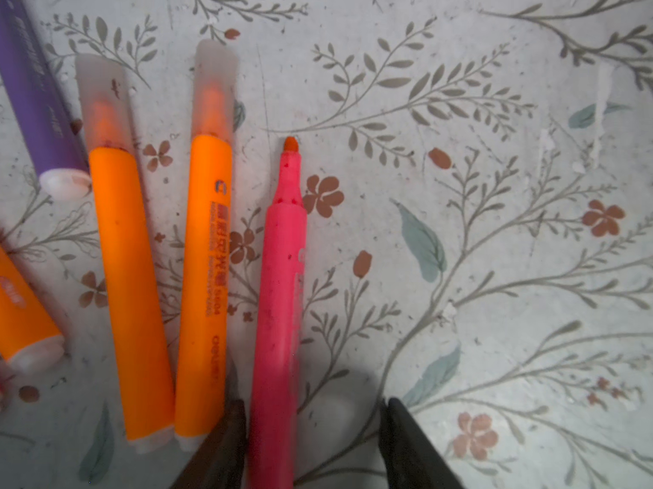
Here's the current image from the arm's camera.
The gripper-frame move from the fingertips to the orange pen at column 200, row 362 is 1.4 inches left, 0.6 inches up and 0.2 inches forward.
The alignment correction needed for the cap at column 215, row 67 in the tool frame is 1.6 inches left and 3.8 inches up.
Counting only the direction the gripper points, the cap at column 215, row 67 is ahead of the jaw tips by 2.9 inches.
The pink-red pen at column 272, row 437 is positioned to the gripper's left.
